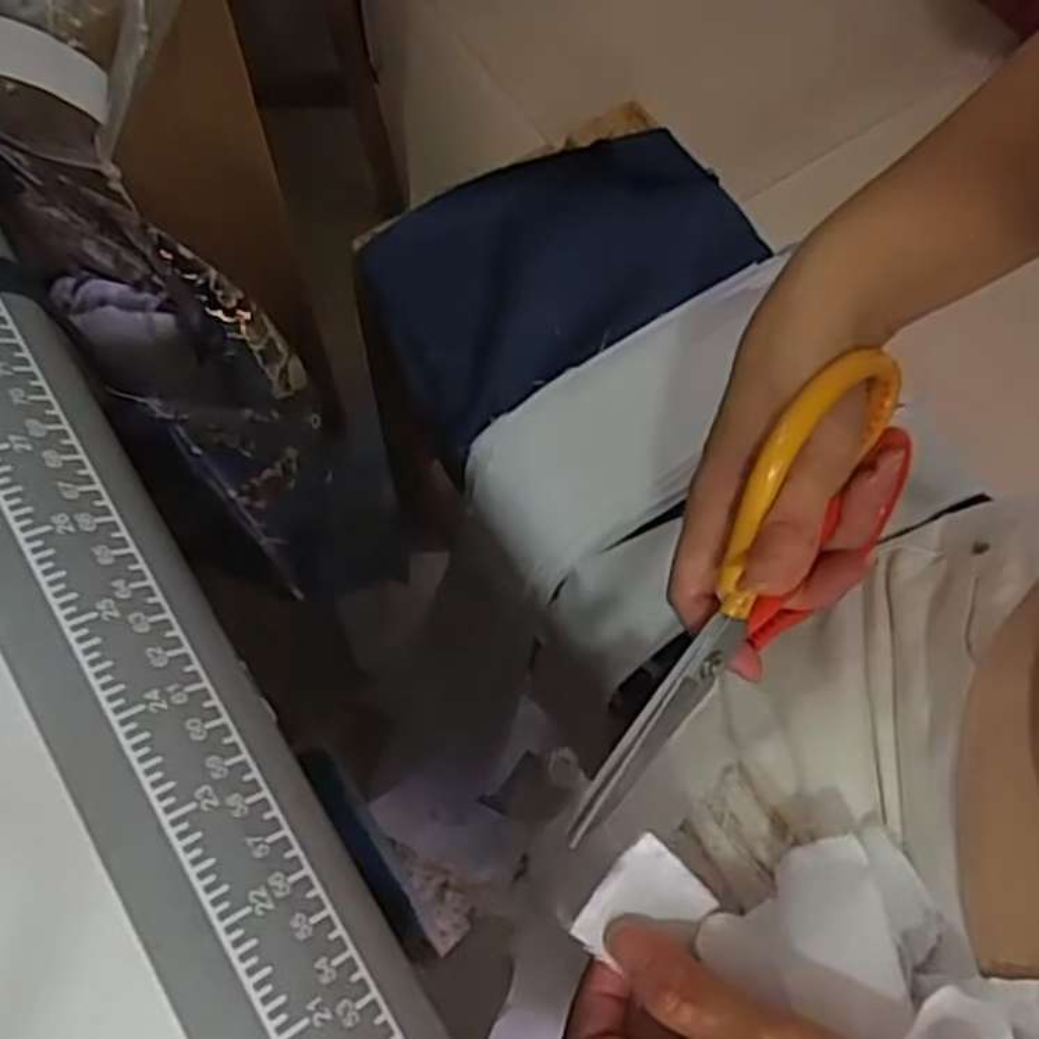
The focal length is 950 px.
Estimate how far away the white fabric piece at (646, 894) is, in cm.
31.0
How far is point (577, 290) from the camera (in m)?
0.581
